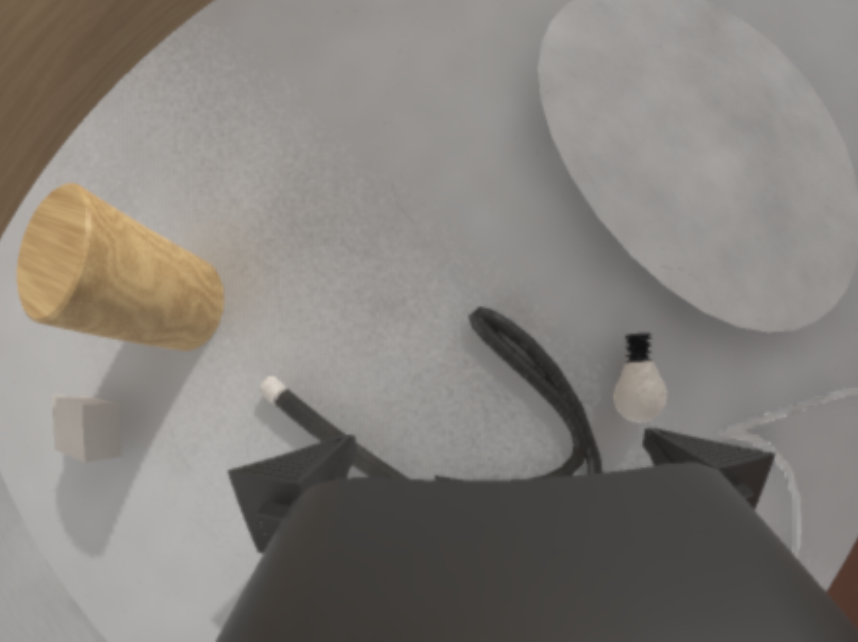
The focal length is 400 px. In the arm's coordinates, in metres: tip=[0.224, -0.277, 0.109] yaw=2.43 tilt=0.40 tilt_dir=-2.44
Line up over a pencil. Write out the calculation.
Pencil: pixel (323, 427)
Going straight down, the gripper lands at: (492, 434)
Offset right in the picture ≈ -0.067 m
Offset up in the picture ≈ 0.001 m
Picture right, in the arm's axes = (cos(yaw), sin(yaw)) = (cos(2.43), sin(2.43)) = (-0.757, 0.653)
Picture up, in the arm's axes = (-sin(yaw), cos(yaw)) = (-0.653, -0.757)
Move = offset right × picture right + offset up × picture up = -0.067 × (-0.757, 0.653) + 0.001 × (-0.653, -0.757) = (0.050, -0.045) m
Target = tip + move = (0.224, -0.277) + (0.050, -0.045) = (0.274, -0.322) m
Length of the move = √(0.050² + (-0.045)²) = 0.067 m
Lined up to begin with (within 0.02 m)? 0.067 ≥ 0.02, so no
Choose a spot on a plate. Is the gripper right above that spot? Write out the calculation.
Plate: pixel (703, 154)
Going straight down, the gripper lands at: (492, 434)
Offset right in the picture ≈ 0.120 m
Offset up in the picture ≈ 0.136 m
Picture right, in the arm's axes = (cos(yaw), sin(yaw)) = (cos(2.43), sin(2.43)) = (-0.757, 0.653)
Picture up, in the arm's axes = (-sin(yaw), cos(yaw)) = (-0.653, -0.757)
Move = offset right × picture right + offset up × picture up = 0.120 × (-0.757, 0.653) + 0.136 × (-0.653, -0.757) = (-0.180, -0.025) m
Target = tip + move = (0.224, -0.277) + (-0.180, -0.025) = (0.044, -0.302) m
Length of the move = √((-0.180)² + (-0.025)²) = 0.182 m
Lined up (within 0.02 m)? 0.182 ≥ 0.02, so no
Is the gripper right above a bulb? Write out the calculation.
Bulb: pixel (639, 383)
Going straight down, the gripper lands at: (492, 434)
Offset right in the picture ≈ 0.055 m
Offset up in the picture ≈ 0.019 m
Picture right, in the arm's axes = (cos(yaw), sin(yaw)) = (cos(2.43), sin(2.43)) = (-0.757, 0.653)
Picture up, in the arm's axes = (-sin(yaw), cos(yaw)) = (-0.653, -0.757)
Move = offset right × picture right + offset up × picture up = 0.055 × (-0.757, 0.653) + 0.019 × (-0.653, -0.757) = (-0.054, 0.022) m
Target = tip + move = (0.224, -0.277) + (-0.054, 0.022) = (0.170, -0.255) m
Length of the move = √((-0.054)² + 0.022²) = 0.058 m
Lined up (within 0.02 m)? 0.058 ≥ 0.02, so no
